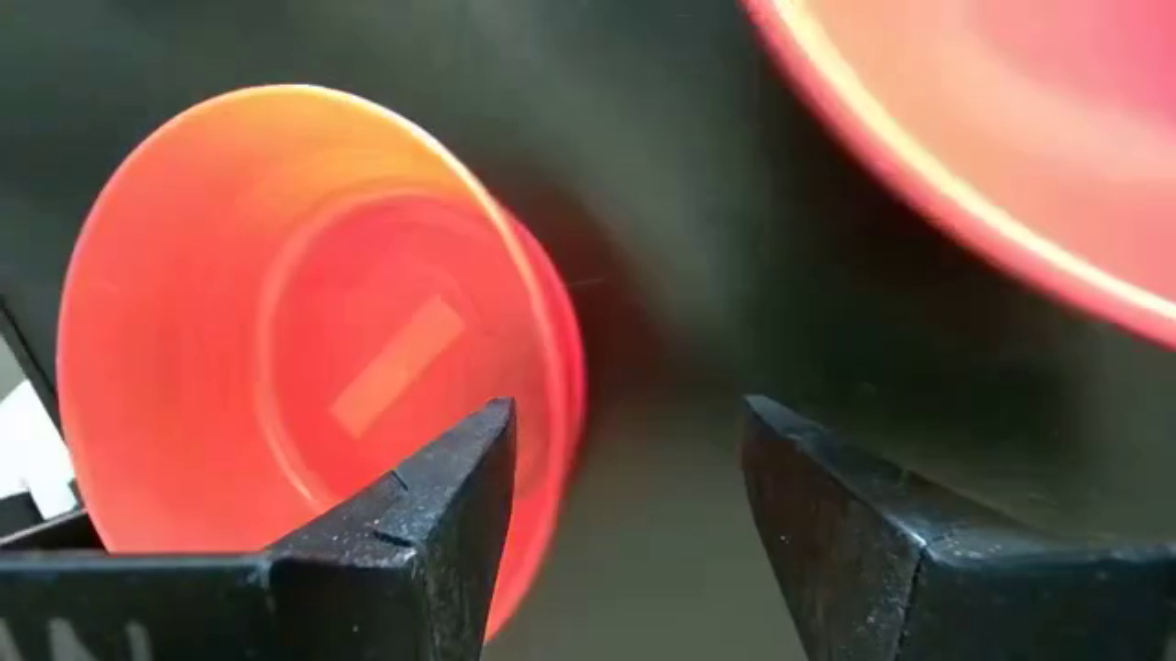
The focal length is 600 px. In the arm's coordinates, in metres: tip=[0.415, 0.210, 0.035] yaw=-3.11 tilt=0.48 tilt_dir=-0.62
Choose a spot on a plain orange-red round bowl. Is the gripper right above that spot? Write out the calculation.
Plain orange-red round bowl: pixel (998, 100)
Where the gripper would land: (686, 399)
Offset right in the image ≈ 0.057 m
Offset up in the image ≈ 0.059 m
Image right, in the arm's axes = (cos(yaw), sin(yaw)) = (cos(-3.11), sin(-3.11)) = (-1.000, -0.032)
Image up, in the arm's axes = (-sin(yaw), cos(yaw)) = (0.032, -1.000)
Move = offset right * image right + offset up * image up = 0.057 * (-1.000, -0.032) + 0.059 * (0.032, -1.000) = (-0.055, -0.061) m
New position = tip + move = (0.415, 0.210) + (-0.055, -0.061) = (0.360, 0.149) m
Length of the move = sqrt((-0.055)^2 + (-0.061)^2) = 0.082 m
Lined up (within 0.02 m)? 0.082 >= 0.02, so no
